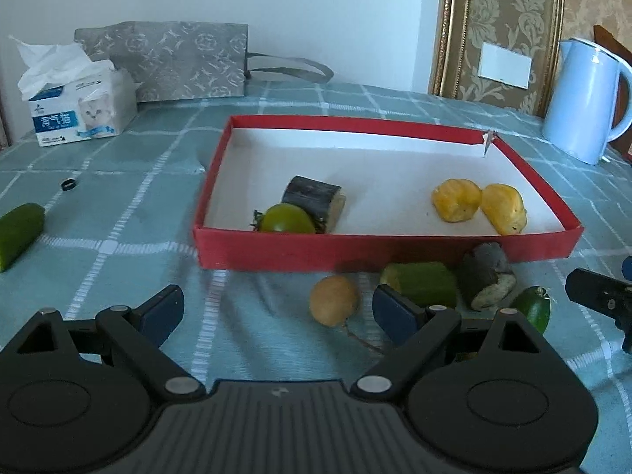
1. Which way should the camera turn, right or left, for the grey patterned bag at x=176, y=59 to leave the frame before whatever is at the centre of the current view does?
right
2. If the camera focused exactly on the tissue pack, would the round tan fruit at x=333, y=300 be blurred because it lies in front of the focus or behind the focus?
in front of the focus
3. To close the gap between the dark sugarcane stub and the green tomato at x=287, y=218 by moving only the green tomato at x=287, y=218, which way should the arm slide it in the image, right or left?
right
4. For a time-of-flight sensor at the lens, would the dark sugarcane stub or the tissue pack return its echo earlier? Answer the tissue pack or the dark sugarcane stub.
the dark sugarcane stub
5. Which of the tissue pack or the green tomato at x=287, y=218 would come nearer the other if slid rightward in the camera's view?
the tissue pack
